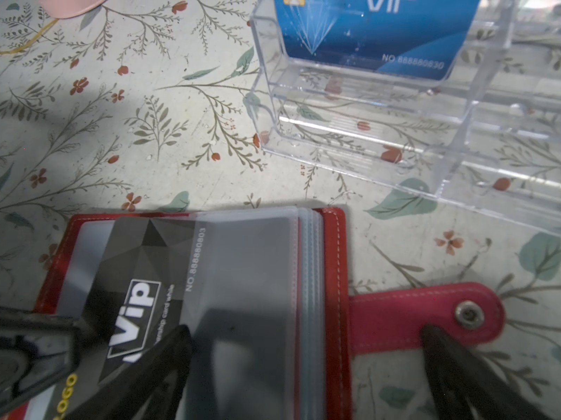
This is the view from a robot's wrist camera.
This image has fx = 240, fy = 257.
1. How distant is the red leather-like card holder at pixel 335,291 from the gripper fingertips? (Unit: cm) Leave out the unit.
2.1
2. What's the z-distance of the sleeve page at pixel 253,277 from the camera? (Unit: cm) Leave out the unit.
10.1
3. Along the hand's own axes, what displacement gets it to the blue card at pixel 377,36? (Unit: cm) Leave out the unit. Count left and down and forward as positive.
(-2.8, -10.4, 6.0)
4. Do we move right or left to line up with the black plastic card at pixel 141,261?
left
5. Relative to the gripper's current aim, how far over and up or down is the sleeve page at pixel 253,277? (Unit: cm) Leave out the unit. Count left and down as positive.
(2.5, -1.7)
